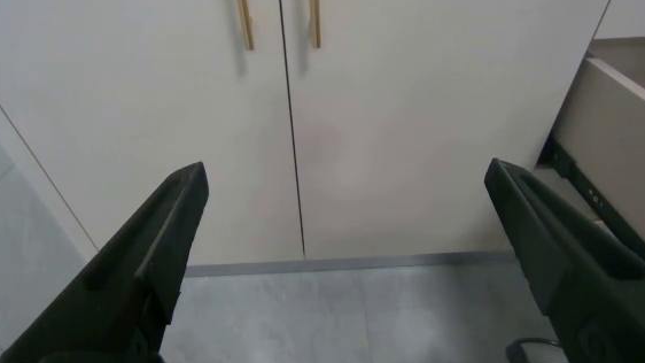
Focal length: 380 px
proximity winner the spot at (372, 268) vs the spot at (444, 5) ... the spot at (444, 5)
the spot at (623, 118) compared to the spot at (478, 311), nearer ... the spot at (623, 118)
the spot at (495, 323) range from camera ... 76.0 cm
